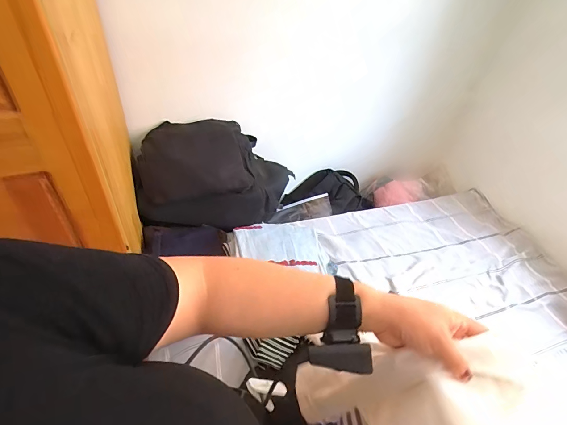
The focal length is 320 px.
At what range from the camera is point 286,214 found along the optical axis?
154.6cm

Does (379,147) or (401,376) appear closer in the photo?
(401,376)

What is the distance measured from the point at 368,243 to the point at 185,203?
68.7 centimetres

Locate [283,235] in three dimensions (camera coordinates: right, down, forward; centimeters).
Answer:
(-0.1, 7.4, 101.3)

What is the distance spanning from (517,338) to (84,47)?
59.12 inches

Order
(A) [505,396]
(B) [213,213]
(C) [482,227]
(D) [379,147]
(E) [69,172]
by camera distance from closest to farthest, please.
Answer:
(A) [505,396], (E) [69,172], (B) [213,213], (C) [482,227], (D) [379,147]

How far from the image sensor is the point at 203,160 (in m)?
1.123

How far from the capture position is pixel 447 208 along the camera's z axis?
4.700ft

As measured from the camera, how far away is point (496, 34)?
146.8cm

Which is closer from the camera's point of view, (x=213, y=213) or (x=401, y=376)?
(x=401, y=376)

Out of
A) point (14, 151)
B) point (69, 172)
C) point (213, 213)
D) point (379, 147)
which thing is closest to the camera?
point (14, 151)

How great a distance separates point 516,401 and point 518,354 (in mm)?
827

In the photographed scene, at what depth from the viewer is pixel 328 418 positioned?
25.17 inches

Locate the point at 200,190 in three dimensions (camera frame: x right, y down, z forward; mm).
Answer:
(-282, -75, 1072)

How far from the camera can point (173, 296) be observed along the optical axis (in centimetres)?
28.4

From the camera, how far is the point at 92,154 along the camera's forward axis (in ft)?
2.016

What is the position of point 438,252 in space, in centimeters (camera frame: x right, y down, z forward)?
(59.5, 15.5, 121.6)

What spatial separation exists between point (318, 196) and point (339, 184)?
0.117 m

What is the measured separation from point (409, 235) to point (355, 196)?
329mm

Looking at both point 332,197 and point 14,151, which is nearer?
point 14,151

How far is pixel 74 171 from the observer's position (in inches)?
22.90

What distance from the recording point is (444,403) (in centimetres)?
32.2

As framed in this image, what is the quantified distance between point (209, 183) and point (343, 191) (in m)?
0.690
